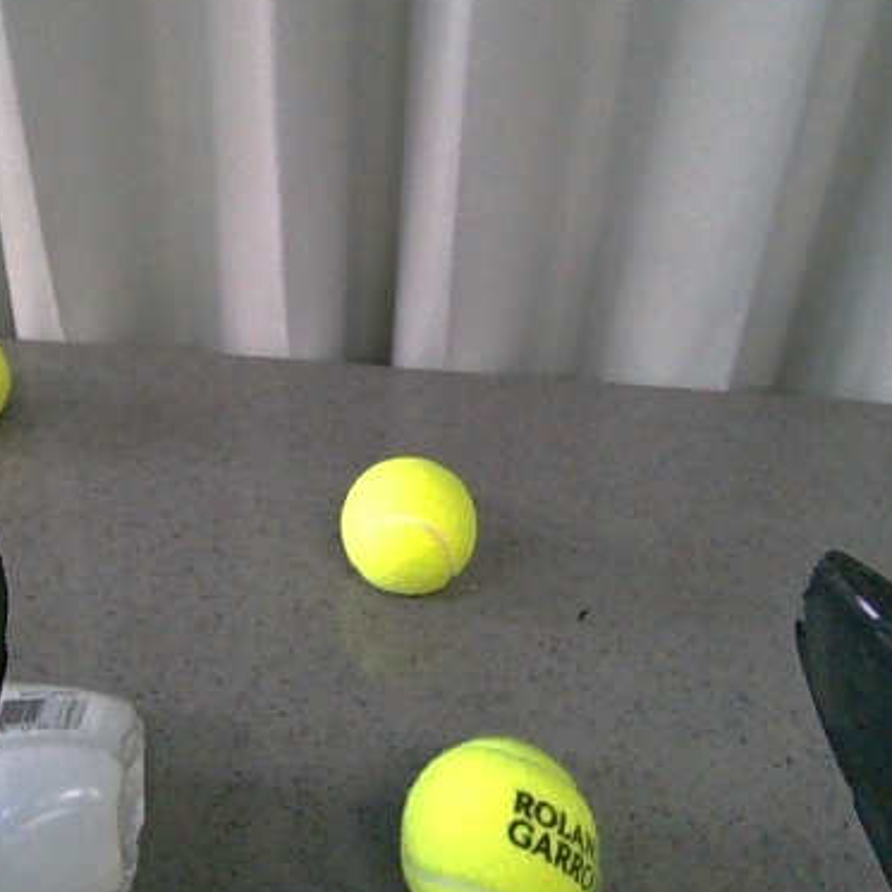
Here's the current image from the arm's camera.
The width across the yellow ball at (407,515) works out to 64 millimeters.
